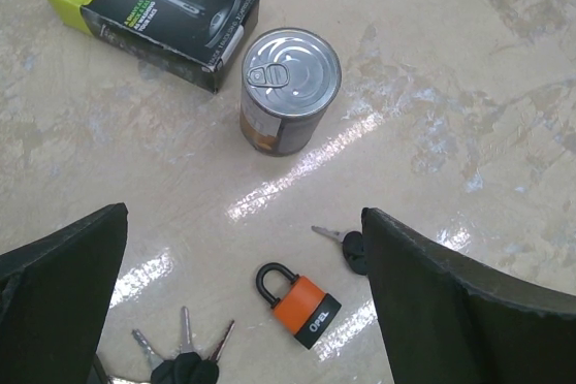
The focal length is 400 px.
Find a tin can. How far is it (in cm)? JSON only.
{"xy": [291, 67], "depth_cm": 30.3}
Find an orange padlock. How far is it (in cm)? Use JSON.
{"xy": [307, 310], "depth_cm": 33.0}
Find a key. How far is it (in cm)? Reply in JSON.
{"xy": [351, 241], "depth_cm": 36.0}
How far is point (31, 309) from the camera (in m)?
0.09
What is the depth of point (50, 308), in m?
0.09
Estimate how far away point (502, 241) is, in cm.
38.3
